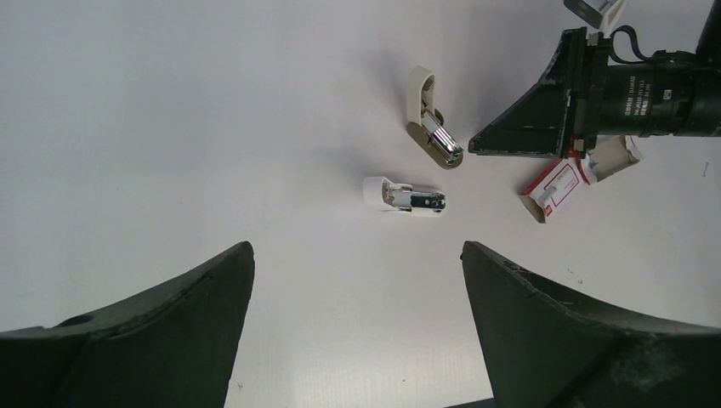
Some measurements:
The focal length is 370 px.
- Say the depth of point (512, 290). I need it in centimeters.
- 10.1 centimeters
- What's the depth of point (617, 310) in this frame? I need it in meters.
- 0.079 meters
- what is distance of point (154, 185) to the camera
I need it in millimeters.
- 302 millimeters
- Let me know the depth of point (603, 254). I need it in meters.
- 0.404 meters
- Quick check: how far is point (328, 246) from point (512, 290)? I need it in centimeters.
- 24.3 centimeters
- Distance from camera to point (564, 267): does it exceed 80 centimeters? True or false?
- false
